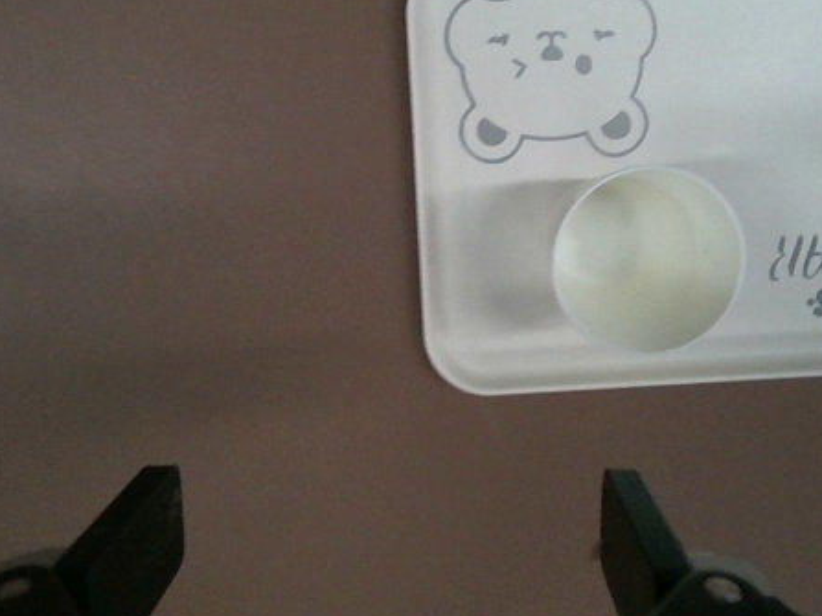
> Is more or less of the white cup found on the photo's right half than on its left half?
more
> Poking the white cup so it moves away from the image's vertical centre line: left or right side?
left
